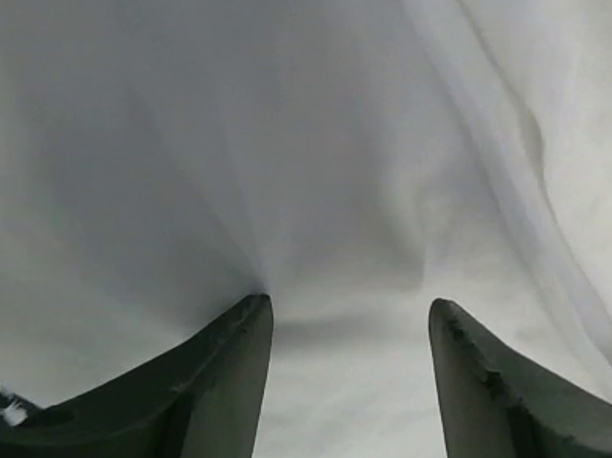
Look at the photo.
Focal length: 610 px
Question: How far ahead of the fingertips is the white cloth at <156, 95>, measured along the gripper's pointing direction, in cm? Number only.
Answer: 1.4

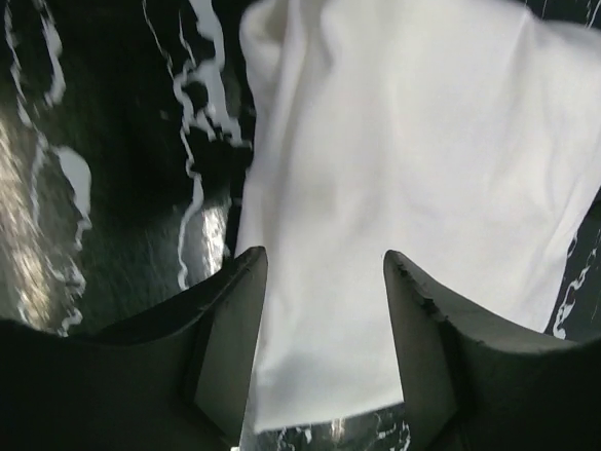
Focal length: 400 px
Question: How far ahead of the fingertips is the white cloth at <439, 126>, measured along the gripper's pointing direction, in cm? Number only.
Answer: 7.0

